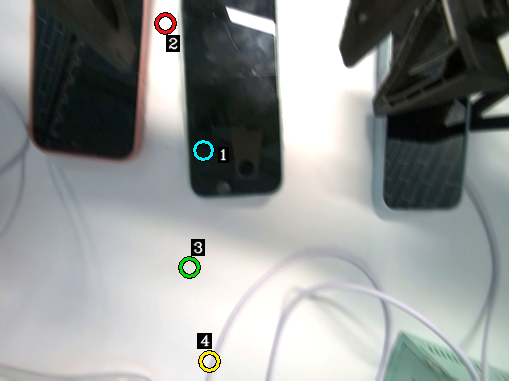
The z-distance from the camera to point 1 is 166 mm.
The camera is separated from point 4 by 191 mm.
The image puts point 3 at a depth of 181 mm.
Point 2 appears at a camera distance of 160 mm.
